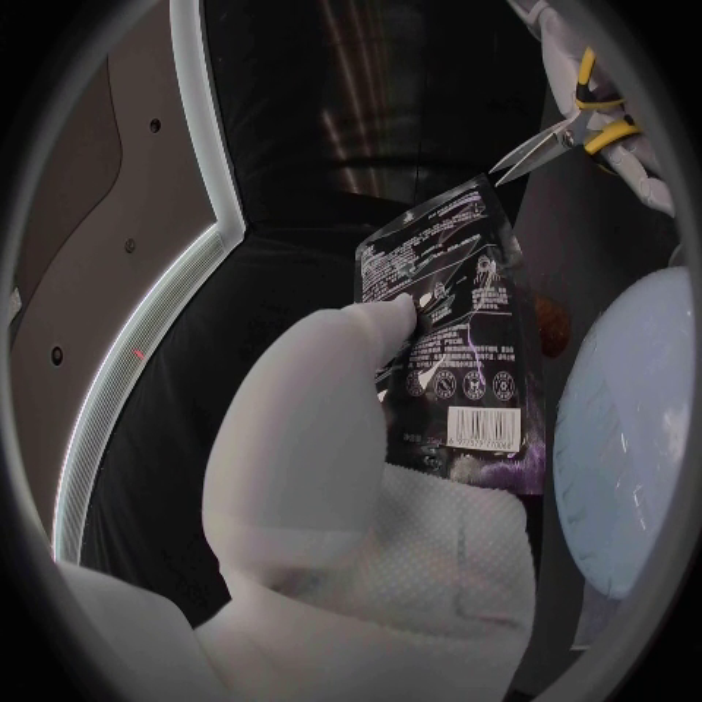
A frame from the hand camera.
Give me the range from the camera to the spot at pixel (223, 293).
It's about 40.7 in away.
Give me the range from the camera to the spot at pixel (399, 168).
It's about 33.1 in away.
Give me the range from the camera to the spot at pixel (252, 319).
It's about 35.3 in away.
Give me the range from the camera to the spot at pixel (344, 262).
It's about 41.6 in away.
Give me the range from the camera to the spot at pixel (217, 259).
It's about 46.6 in away.
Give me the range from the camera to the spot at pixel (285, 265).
It's about 43.1 in away.
